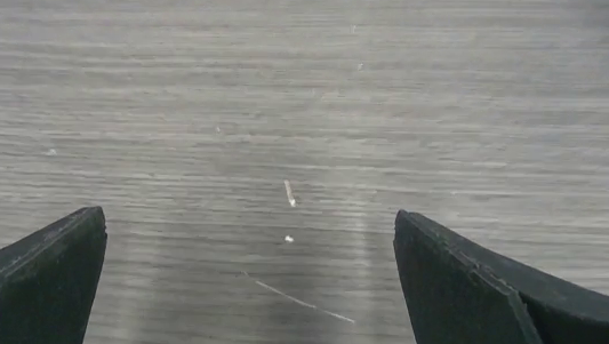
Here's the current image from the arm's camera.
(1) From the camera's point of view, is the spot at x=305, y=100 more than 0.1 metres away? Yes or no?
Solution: Yes.
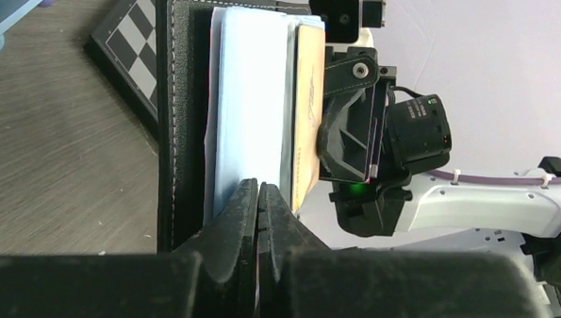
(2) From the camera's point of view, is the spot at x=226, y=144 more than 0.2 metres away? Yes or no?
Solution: No.
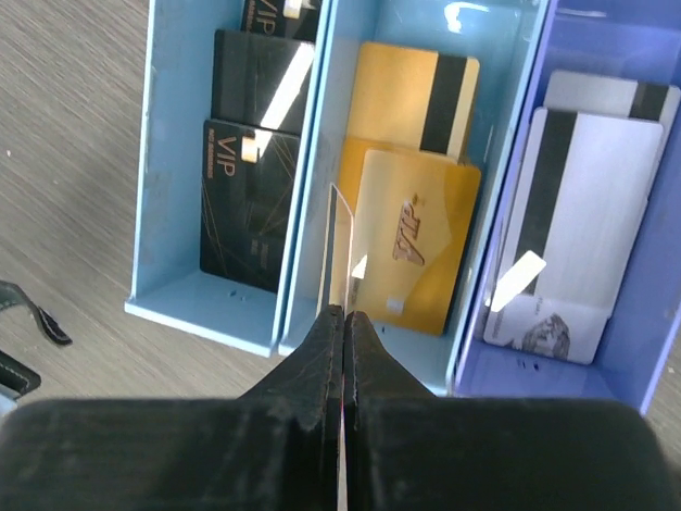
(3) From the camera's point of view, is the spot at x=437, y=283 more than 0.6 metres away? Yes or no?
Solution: No.
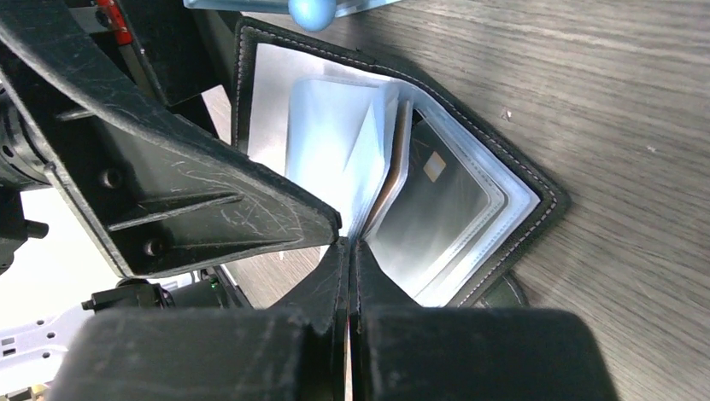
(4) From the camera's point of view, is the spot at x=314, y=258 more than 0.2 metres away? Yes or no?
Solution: Yes.
